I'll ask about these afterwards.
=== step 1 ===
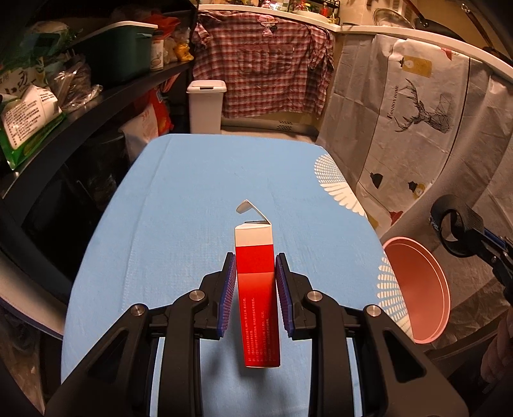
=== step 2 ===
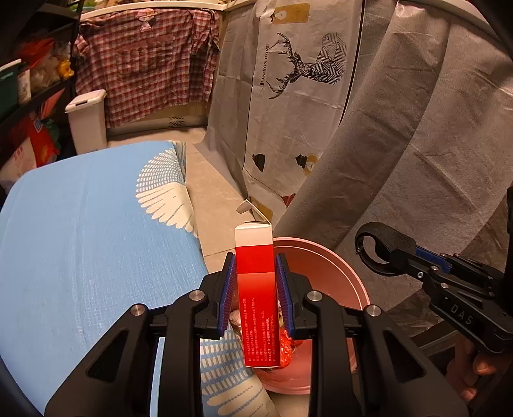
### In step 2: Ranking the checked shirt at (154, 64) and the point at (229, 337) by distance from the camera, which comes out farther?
checked shirt at (154, 64)

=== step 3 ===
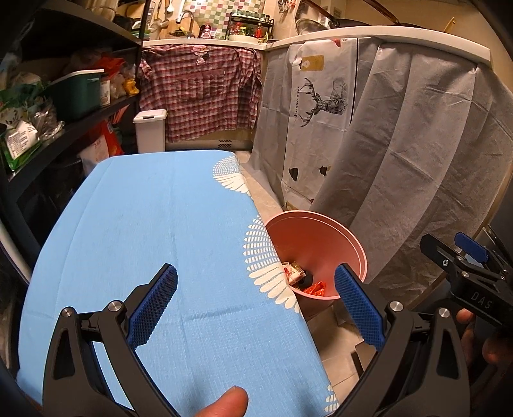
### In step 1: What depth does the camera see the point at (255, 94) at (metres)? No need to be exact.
1.02

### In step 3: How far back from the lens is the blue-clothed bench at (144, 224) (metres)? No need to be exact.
0.32

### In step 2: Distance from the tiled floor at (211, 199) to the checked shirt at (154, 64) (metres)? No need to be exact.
0.80

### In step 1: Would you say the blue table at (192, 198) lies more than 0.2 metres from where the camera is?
yep

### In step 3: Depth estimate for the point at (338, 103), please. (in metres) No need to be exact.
0.51

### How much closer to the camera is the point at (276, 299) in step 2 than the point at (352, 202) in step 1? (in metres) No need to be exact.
0.24

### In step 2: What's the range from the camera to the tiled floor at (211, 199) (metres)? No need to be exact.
0.76

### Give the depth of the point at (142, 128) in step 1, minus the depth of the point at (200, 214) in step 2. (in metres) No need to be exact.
-0.19

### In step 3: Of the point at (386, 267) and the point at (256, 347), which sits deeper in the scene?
point at (386, 267)

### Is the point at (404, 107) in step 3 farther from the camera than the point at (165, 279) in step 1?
yep

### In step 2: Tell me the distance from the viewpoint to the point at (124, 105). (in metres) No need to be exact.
0.78

